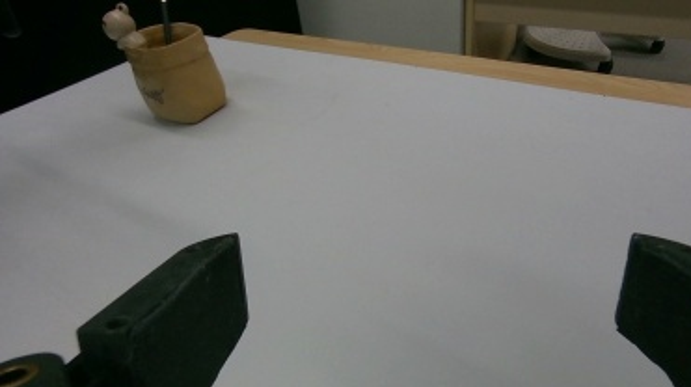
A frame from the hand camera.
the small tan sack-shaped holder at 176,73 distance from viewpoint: 37.7 cm.
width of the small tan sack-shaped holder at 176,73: 7.7 cm.
